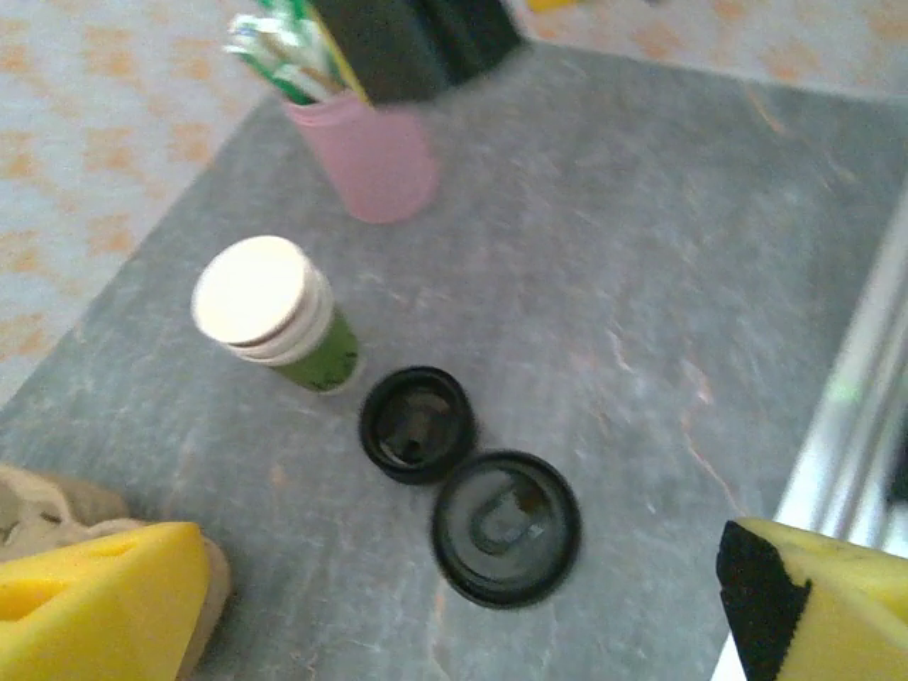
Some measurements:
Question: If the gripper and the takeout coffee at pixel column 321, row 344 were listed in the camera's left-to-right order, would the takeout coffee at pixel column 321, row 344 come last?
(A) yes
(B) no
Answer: B

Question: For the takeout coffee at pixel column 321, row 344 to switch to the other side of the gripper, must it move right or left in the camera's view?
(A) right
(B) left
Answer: A

